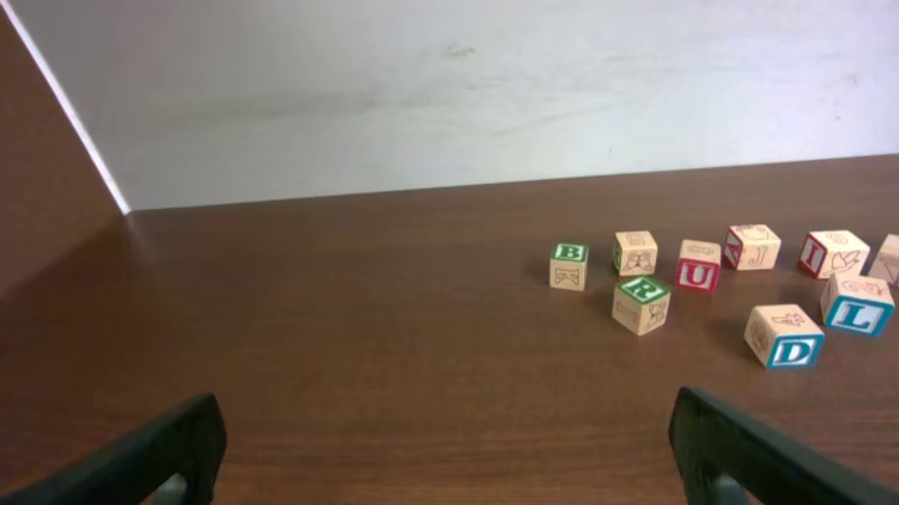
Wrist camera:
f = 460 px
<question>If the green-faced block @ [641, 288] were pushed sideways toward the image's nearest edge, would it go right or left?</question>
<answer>right</answer>
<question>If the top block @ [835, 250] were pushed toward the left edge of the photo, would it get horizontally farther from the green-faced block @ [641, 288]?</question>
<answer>no</answer>
